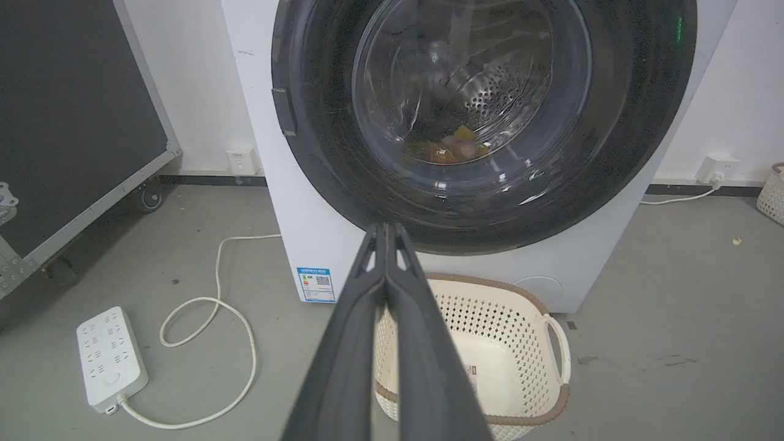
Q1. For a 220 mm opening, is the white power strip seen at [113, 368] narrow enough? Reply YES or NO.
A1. YES.

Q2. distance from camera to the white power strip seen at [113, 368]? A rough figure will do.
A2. About 554 mm from the camera.

